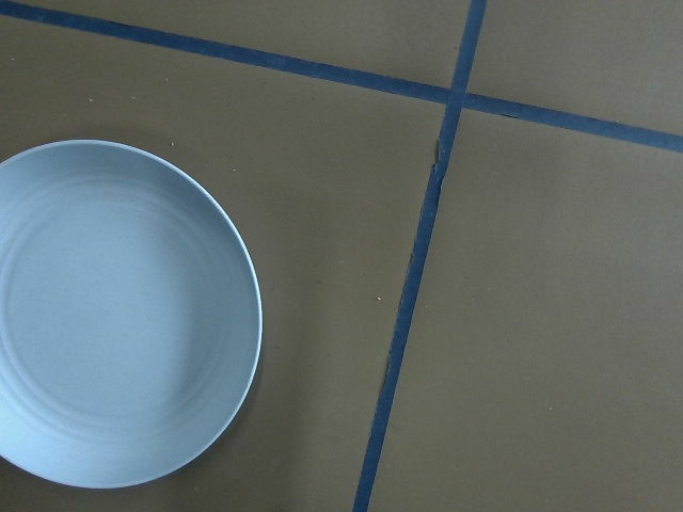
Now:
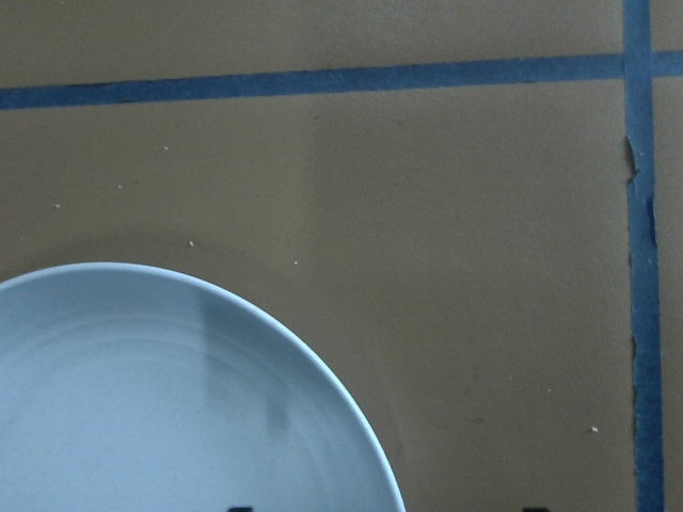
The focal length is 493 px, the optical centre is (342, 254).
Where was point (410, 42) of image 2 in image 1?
[330, 50]
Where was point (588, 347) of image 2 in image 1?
[387, 253]
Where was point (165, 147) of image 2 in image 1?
[166, 79]
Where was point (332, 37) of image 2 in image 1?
[283, 34]
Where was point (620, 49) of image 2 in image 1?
[448, 86]
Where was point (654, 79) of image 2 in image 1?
[463, 109]
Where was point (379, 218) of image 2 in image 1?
[288, 154]
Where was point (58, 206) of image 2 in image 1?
[90, 100]
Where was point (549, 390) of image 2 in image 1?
[360, 273]
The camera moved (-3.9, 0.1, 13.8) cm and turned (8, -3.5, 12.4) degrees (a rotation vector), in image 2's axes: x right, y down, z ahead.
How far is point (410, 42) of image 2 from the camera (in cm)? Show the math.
Same point in image 1: (330, 50)
Lens distortion: small
With the camera's turn undone = (330, 50) rotated by (-8, 3.5, -12.4) degrees = (326, 130)
Disparity in y = 130 - 42 = 88 px
Pixels from centre = 130 - 254 = -124 px
Depth = (focal length * move down - pixels from centre * move ahead) / disparity = (493 * 0.1 - (-124) * 13.8) / 88 = (49.3 - (-1711.2)) / 88 = 1760.5 / 88 = 20.0 cm
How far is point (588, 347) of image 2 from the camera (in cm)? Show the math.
Same point in image 1: (387, 253)
Lens distortion: small
With the camera's turn undone = (387, 253) rotated by (-8, 3.5, -12.4) degrees = (424, 309)
Disparity in x = 424 - 588 = -164 px
Pixels from centre = 424 - 342 = 82 px
Depth = (focal length * move right - pixels from centre * move ahead) / disparity = (493 * (-3.9) - 82 * 13.8) / (-164) = (-1922.7 - 1131.6) / (-164) = -3054.3 / (-164) = 18.6 cm
